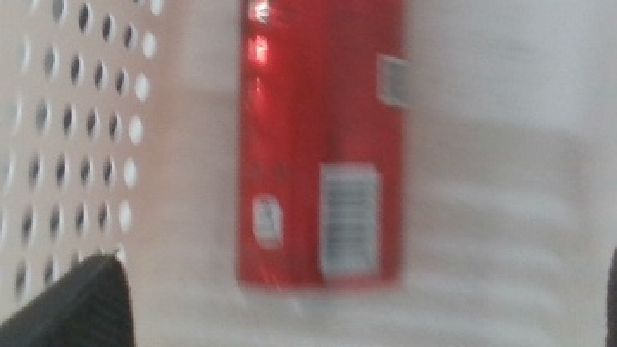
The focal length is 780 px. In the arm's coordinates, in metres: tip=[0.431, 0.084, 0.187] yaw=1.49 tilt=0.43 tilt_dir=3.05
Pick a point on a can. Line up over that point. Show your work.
Can: pixel (321, 63)
Spot straight below the gripper: (358, 236)
Gap right in the image ~ -0.009 m
Gap up in the image ~ 0.052 m
Image right, in the arm's axes = (cos(yaw), sin(yaw)) = (cos(1.49), sin(1.49)) = (0.081, 0.997)
Image up, in the arm's axes = (-sin(yaw), cos(yaw)) = (-0.997, 0.081)
Move = gap right * image right + gap up * image up = -0.009 * (0.081, 0.997) + 0.052 * (-0.997, 0.081) = (-0.053, -0.005) m
Goal = tip + move = (0.431, 0.084) + (-0.053, -0.005) = (0.378, 0.079) m
Length of the move = sqrt((-0.053)**2 + (-0.005)**2) = 0.053 m
Already lined up (within 0.02 m)? 0.053 >= 0.02, so no
